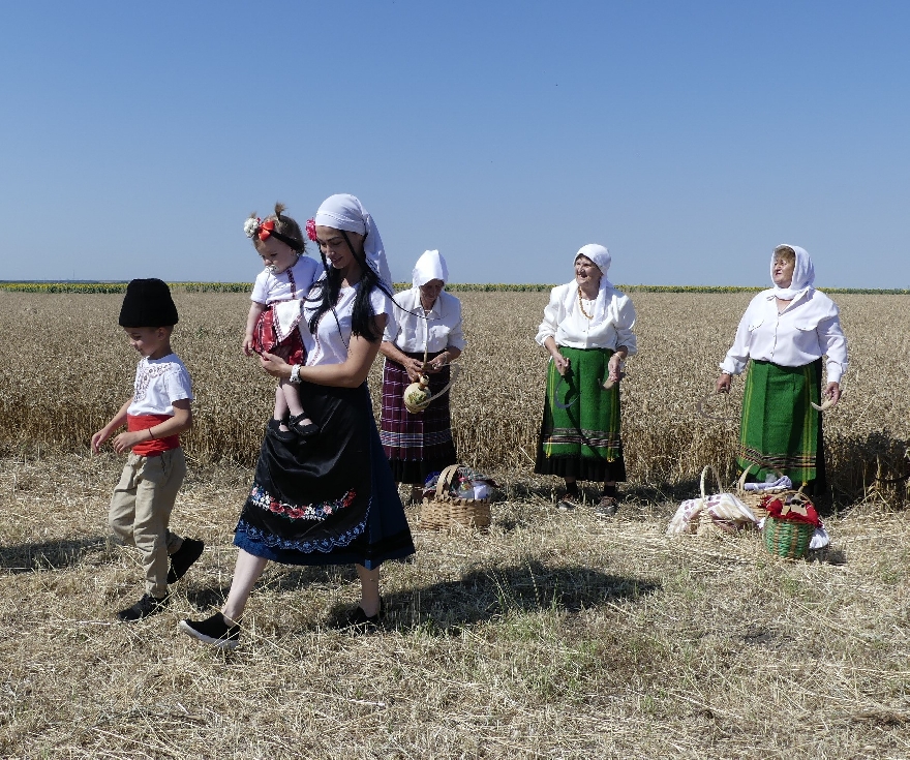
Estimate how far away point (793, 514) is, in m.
5.359
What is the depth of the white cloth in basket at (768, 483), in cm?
607.4
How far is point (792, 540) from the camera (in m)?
5.301
